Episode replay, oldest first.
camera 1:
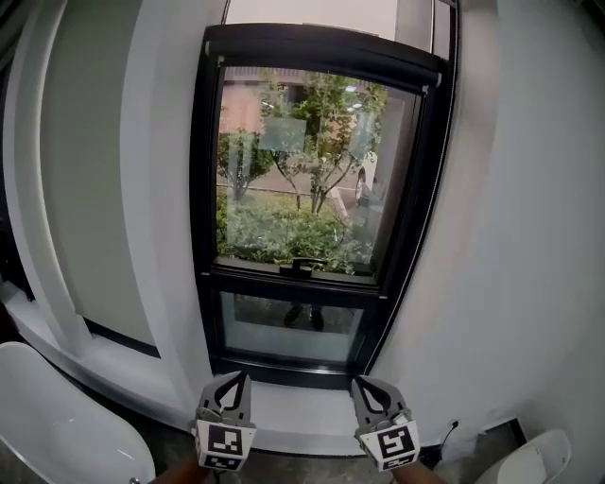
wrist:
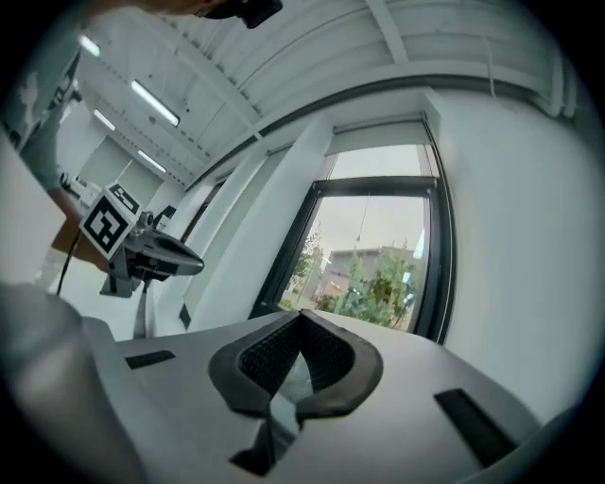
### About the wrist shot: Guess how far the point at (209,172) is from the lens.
291.2 cm

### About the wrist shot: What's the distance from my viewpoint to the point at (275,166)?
134.6 cm

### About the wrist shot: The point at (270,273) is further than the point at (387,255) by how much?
15.3 cm

